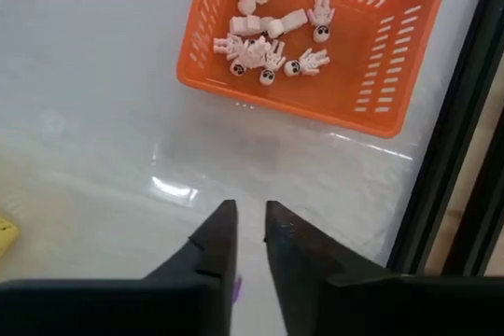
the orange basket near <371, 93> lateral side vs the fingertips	right
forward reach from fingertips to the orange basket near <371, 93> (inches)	6
